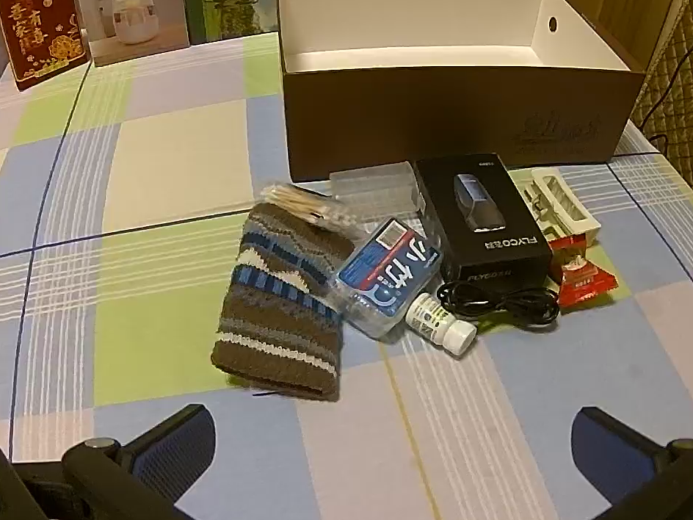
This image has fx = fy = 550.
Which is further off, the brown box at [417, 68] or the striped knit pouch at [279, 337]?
brown box

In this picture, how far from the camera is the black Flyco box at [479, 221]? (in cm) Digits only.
42.4

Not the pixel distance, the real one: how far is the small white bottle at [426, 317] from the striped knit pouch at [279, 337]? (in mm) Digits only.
104

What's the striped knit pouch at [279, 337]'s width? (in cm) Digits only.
8.1

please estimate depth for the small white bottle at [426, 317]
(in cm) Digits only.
38.8

